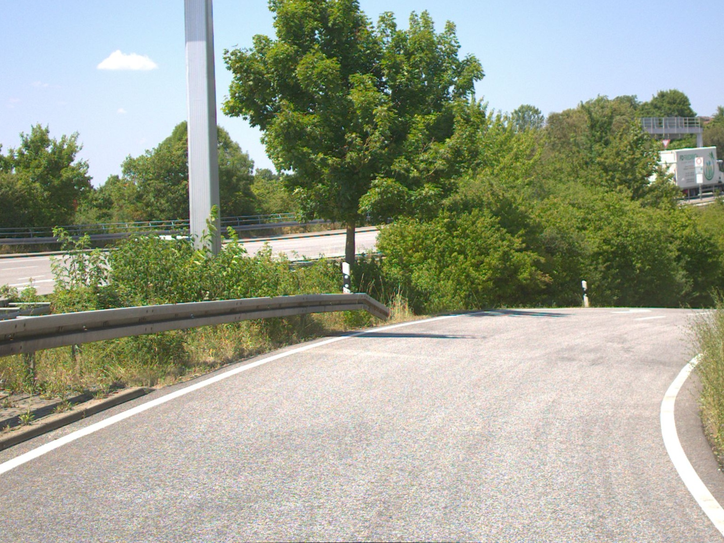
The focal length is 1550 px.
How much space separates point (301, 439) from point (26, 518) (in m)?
3.91

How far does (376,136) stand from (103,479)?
25333 mm

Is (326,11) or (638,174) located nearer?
(326,11)

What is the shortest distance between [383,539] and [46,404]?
610 cm

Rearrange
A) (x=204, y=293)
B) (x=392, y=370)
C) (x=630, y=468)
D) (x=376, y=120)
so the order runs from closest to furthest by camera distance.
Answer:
(x=630, y=468)
(x=392, y=370)
(x=204, y=293)
(x=376, y=120)

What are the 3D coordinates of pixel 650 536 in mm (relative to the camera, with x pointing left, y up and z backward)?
(-1538, -1407, -8299)

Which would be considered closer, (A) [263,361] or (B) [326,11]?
(A) [263,361]

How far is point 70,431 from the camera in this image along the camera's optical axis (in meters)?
12.2

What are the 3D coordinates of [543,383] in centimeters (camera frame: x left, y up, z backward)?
(-206, -127, -1764)

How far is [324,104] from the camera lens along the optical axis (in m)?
35.0

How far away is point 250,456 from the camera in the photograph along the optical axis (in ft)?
36.3

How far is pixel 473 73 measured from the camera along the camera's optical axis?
44290mm

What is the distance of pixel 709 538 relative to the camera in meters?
8.25

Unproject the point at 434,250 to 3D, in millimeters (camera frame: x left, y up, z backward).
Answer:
(-2005, 576, -42919)

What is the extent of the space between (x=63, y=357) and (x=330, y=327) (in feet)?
33.6

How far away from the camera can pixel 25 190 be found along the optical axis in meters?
77.5

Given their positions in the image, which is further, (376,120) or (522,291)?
(522,291)

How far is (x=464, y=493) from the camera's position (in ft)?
31.4

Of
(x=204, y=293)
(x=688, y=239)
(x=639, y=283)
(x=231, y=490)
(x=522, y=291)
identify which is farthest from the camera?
(x=688, y=239)

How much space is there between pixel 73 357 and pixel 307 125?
58.7ft

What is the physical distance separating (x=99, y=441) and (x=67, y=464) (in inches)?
44.7

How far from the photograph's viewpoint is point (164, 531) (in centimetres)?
818

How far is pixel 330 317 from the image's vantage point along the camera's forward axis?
2585 centimetres
